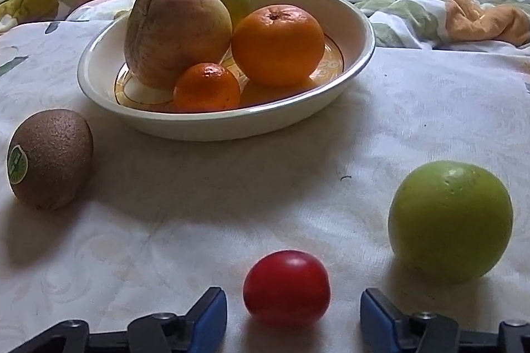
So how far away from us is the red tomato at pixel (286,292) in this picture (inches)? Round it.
6 in.
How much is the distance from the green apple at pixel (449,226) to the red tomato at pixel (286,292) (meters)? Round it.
0.06 m.
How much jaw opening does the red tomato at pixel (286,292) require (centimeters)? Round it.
3 cm.
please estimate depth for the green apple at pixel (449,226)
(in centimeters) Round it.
14 cm.
